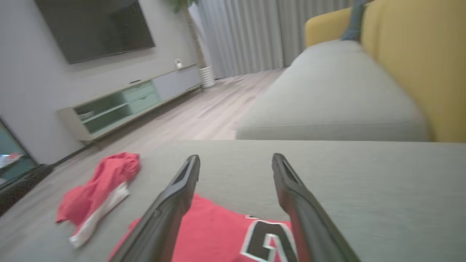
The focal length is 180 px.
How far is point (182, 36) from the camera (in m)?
3.239
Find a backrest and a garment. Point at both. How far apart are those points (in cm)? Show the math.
Backrest: pixel (419, 46), depth ≈ 52.6 cm
Garment: pixel (91, 199), depth ≈ 35.1 cm
Difference across the image ≈ 96.5 cm
Depth difference = 52.6 - 35.1 = 17.5 cm
Straight-line distance = sqrt(difference across the image^2 + depth difference^2) = sqrt(96.5^2 + 17.5^2) = 98.1 cm
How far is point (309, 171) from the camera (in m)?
0.294
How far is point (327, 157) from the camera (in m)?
0.320
